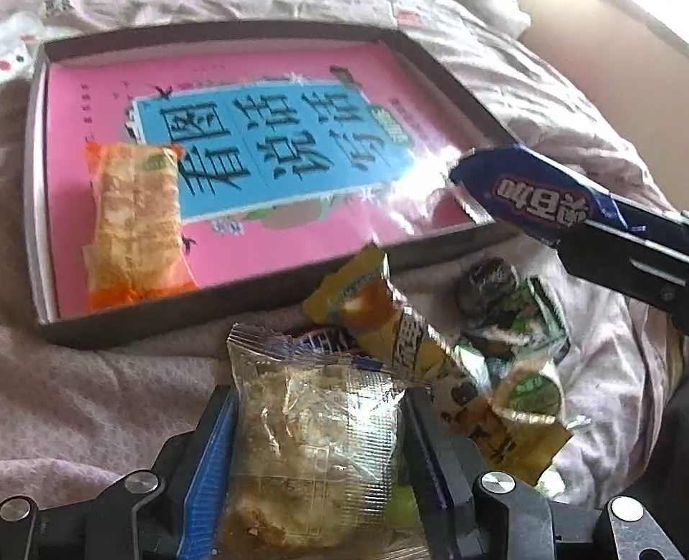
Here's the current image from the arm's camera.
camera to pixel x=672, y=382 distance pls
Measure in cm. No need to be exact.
29 centimeters

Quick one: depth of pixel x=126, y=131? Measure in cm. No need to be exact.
23 centimeters

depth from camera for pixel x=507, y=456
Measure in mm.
142 millimeters

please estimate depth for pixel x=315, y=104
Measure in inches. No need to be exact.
11 inches

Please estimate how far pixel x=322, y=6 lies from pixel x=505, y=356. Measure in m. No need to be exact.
0.43 meters

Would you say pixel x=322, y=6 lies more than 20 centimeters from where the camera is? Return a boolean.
True

